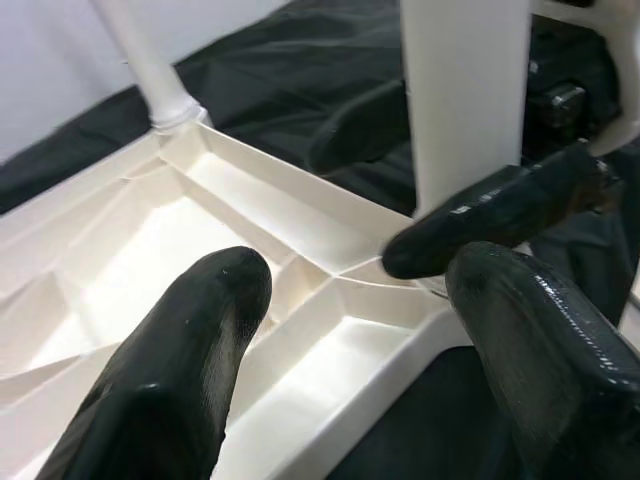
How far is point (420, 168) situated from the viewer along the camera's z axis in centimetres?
13.8

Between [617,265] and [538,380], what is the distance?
20.0cm

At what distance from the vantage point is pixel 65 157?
41.1cm

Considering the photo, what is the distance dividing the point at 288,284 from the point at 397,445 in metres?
0.087

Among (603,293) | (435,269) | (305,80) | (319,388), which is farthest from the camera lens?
(305,80)

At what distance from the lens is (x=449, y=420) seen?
0.527 feet

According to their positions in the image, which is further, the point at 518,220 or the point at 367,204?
the point at 367,204

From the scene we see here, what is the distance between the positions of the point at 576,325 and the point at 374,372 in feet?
0.346

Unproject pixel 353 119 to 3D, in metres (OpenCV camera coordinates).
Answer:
(0.013, -0.055, 0.189)

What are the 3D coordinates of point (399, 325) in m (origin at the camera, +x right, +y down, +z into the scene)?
(0.033, 0.039, 0.180)

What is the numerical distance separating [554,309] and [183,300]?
0.198 ft

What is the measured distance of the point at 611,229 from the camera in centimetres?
22.0

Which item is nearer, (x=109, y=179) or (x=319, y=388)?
(x=319, y=388)

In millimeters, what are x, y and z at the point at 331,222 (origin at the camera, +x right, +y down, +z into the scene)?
(3, -8, 233)

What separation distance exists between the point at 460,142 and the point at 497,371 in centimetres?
7.0

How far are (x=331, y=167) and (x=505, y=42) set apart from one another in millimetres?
97

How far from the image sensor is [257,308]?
9.4 cm

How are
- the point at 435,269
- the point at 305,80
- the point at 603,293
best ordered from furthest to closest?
the point at 305,80, the point at 603,293, the point at 435,269

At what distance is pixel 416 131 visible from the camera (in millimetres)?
131

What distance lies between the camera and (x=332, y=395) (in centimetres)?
16.7

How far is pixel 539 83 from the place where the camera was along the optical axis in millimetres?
135

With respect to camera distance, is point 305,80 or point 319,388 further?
point 305,80

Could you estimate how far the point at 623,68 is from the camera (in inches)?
5.16
